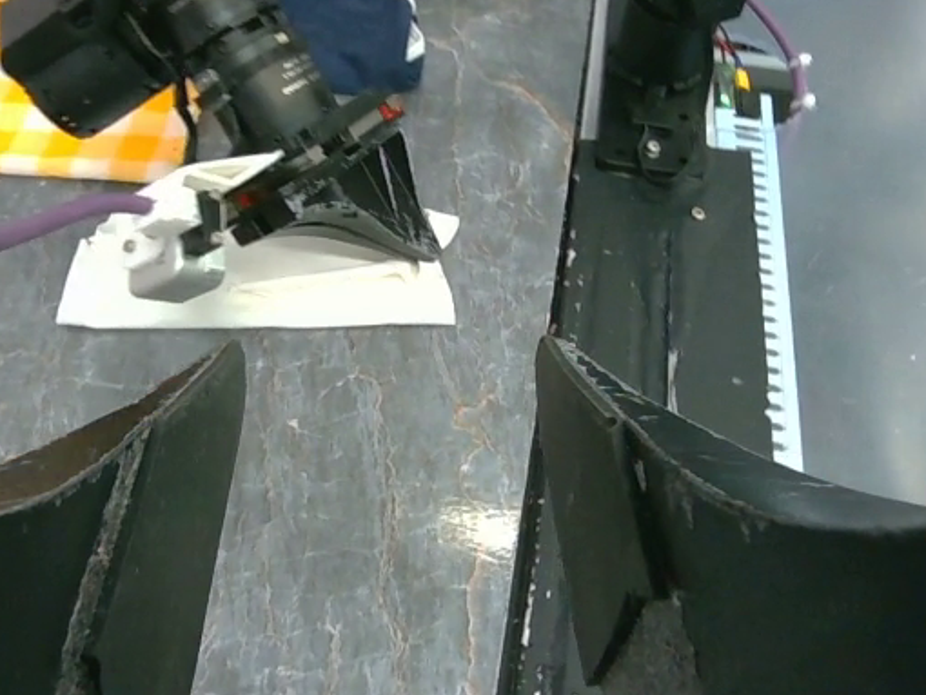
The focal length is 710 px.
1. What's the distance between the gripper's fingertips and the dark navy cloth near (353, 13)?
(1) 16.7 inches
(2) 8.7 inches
(1) 16.7 inches
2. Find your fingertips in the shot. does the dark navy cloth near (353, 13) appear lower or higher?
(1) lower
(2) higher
(2) higher
